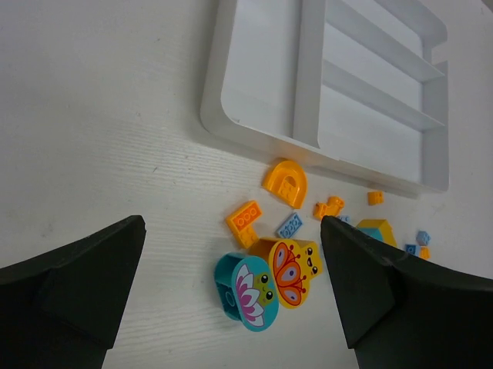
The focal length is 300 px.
Q1. Which side of the gripper, from the camera's view, would an incorrect description put the orange arch on, left or right?
A1. left

Q2. To bring the light blue brick @ column 293, row 223 and the gripper together by moving only the gripper, which way should it go in the camera view: right or left?
A2. right

